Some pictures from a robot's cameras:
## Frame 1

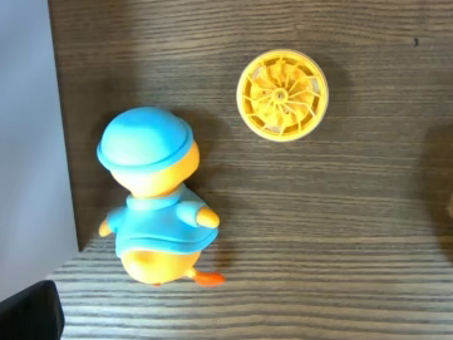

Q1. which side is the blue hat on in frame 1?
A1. Left

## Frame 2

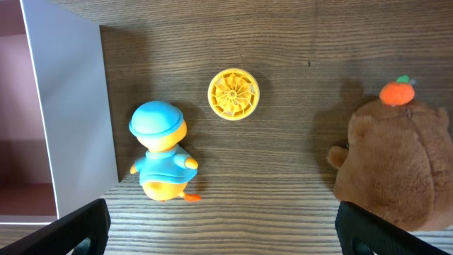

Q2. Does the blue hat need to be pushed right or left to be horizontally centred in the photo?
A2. Right

